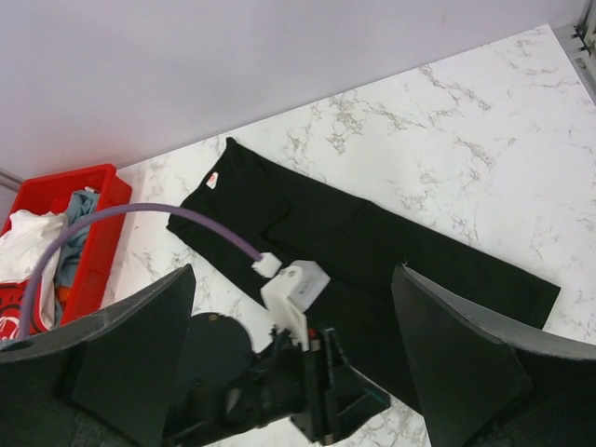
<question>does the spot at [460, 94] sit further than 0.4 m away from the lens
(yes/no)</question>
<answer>yes</answer>
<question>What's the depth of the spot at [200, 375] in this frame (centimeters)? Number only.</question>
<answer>22.8</answer>
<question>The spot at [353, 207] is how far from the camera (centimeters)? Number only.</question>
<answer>58.0</answer>
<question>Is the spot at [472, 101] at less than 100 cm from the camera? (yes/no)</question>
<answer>yes</answer>
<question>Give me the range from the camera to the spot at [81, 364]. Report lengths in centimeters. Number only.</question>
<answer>7.2</answer>
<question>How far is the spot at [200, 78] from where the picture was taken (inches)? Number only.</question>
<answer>25.3</answer>
